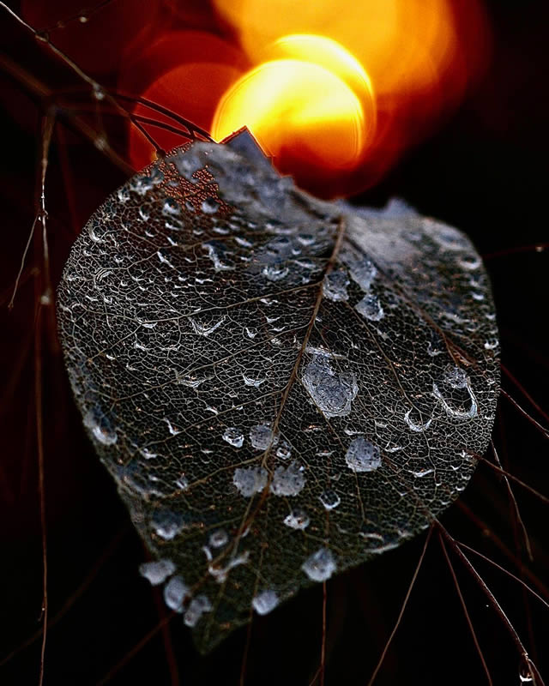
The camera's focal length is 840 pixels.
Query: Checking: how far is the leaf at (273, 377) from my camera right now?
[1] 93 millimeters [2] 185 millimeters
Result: 1
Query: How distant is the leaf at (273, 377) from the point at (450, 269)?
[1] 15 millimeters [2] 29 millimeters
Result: 2
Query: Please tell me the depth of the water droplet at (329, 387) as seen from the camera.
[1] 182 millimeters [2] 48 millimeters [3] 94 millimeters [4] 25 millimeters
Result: 3
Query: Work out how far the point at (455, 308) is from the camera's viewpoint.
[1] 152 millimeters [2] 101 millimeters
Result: 2
